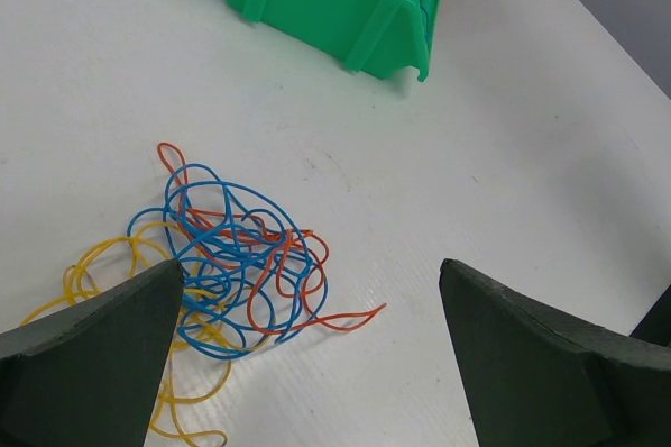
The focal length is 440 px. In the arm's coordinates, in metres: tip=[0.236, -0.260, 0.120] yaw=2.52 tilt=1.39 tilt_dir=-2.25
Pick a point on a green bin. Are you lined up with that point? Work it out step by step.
Green bin: pixel (360, 1)
Where the gripper would land if lowered straight down: (259, 327)
Error right in the image ≈ 0.052 m
Error up in the image ≈ 0.232 m
Image right, in the arm's axes = (cos(yaw), sin(yaw)) = (cos(2.52), sin(2.52)) = (-0.813, 0.582)
Image up, in the arm's axes = (-sin(yaw), cos(yaw)) = (-0.582, -0.813)
Move = error right × image right + error up × image up = 0.052 × (-0.813, 0.582) + 0.232 × (-0.582, -0.813) = (-0.177, -0.158) m
New position = tip + move = (0.236, -0.260) + (-0.177, -0.158) = (0.059, -0.418) m
Length of the move = √((-0.177)² + (-0.158)²) = 0.237 m
Lined up (within 0.02 m)? 0.237 ≥ 0.02, so no
